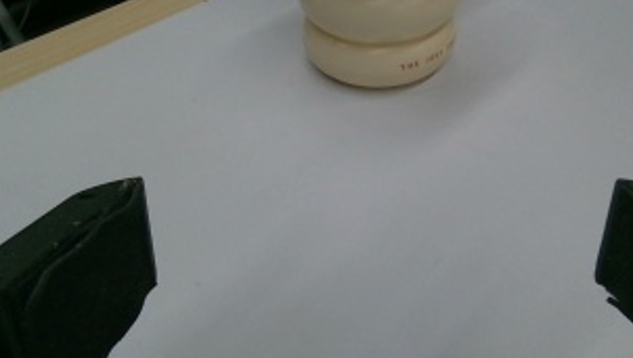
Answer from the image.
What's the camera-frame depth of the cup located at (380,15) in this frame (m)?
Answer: It's 0.254 metres away.
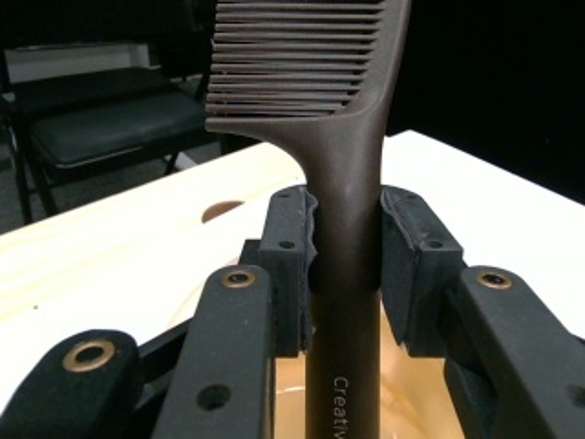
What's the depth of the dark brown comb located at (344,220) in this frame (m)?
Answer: It's 0.099 metres away.
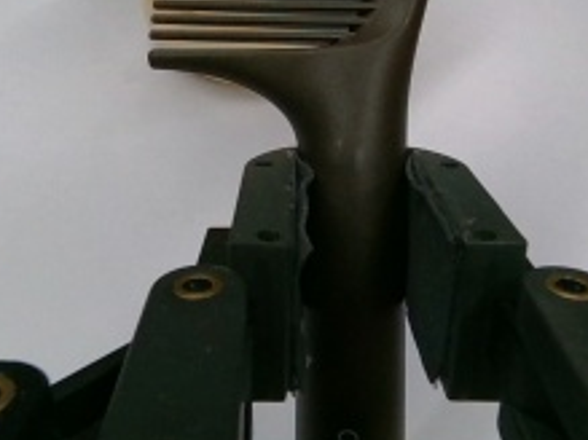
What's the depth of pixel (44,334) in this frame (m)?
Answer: It's 0.186 metres away.
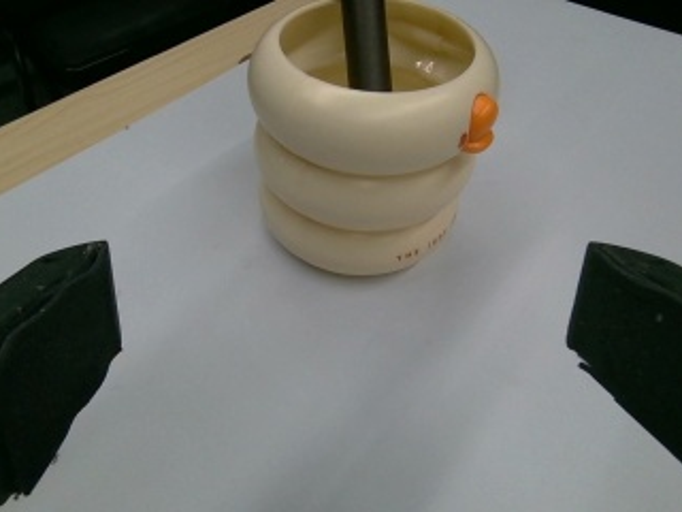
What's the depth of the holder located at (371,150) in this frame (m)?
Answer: It's 0.168 metres away.
